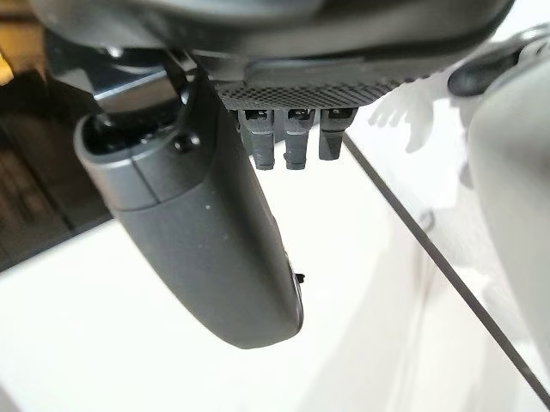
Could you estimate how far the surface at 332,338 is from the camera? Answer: Maybe 428 mm.
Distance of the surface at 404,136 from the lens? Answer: 724 mm, roughly.
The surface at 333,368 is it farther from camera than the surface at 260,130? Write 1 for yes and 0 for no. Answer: 1
